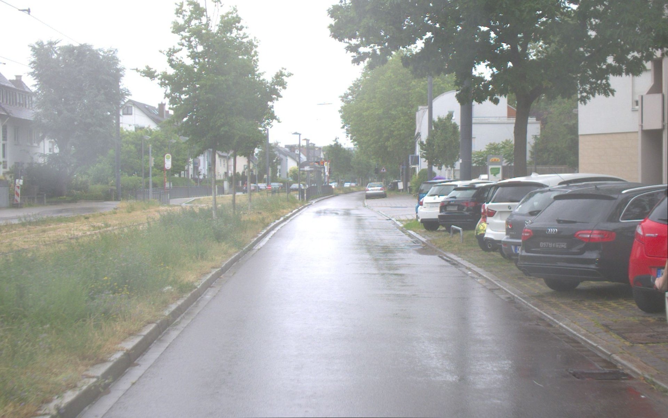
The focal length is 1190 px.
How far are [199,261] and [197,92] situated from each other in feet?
34.2

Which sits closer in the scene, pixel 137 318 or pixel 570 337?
pixel 137 318

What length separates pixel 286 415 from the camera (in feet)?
26.2

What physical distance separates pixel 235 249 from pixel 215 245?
0.61 metres

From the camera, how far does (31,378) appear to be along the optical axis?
828cm

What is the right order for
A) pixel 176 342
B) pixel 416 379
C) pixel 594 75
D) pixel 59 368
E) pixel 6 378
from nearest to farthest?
pixel 6 378 < pixel 59 368 < pixel 416 379 < pixel 176 342 < pixel 594 75

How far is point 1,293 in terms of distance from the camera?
10.3 metres

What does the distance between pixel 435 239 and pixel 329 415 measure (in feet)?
79.9

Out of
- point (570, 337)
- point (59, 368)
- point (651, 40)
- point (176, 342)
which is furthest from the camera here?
point (651, 40)

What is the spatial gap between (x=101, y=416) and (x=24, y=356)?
159cm

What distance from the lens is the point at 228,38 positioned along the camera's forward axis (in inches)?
1178

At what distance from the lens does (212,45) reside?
97.6 feet

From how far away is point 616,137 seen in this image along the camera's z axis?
4815 cm

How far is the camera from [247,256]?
892 inches

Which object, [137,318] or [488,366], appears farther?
[137,318]

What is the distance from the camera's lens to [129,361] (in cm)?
927

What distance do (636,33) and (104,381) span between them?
65.9 ft

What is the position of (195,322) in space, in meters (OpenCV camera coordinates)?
(-1.47, 1.26, 12.84)

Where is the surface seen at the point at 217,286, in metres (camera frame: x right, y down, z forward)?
(-1.61, 1.15, 16.79)

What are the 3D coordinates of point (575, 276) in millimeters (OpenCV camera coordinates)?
(3090, 897, 15131)

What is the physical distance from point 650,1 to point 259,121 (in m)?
12.8

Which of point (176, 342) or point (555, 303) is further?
point (555, 303)

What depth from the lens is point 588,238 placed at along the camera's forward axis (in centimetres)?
1485
